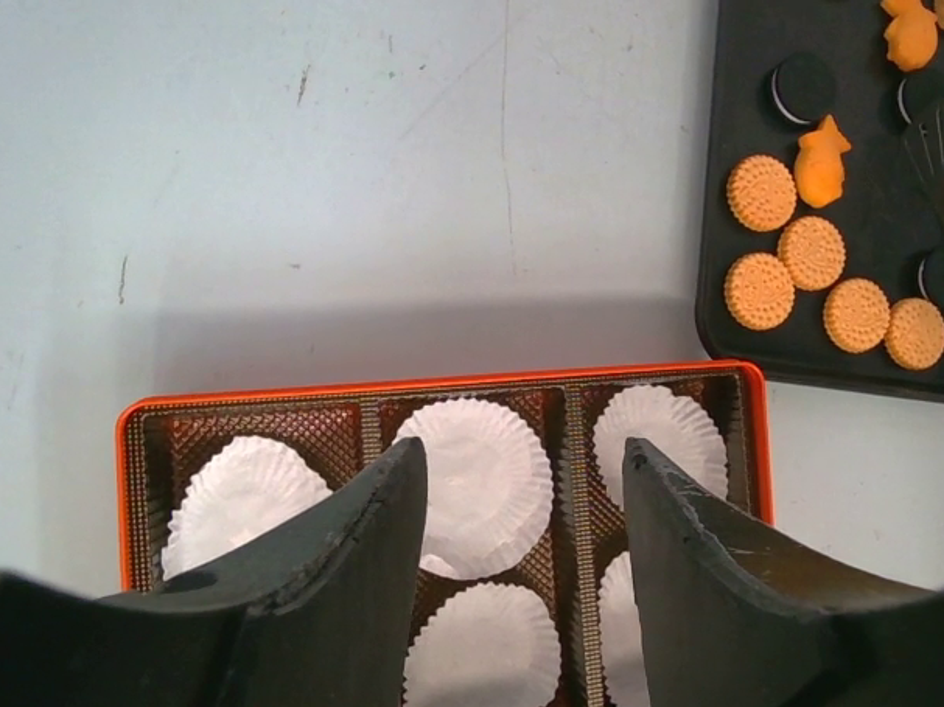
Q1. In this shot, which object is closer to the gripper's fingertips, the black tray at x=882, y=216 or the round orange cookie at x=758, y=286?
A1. The round orange cookie.

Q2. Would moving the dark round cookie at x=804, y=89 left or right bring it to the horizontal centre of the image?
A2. Left.

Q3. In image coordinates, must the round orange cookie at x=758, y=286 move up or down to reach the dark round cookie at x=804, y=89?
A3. Up.

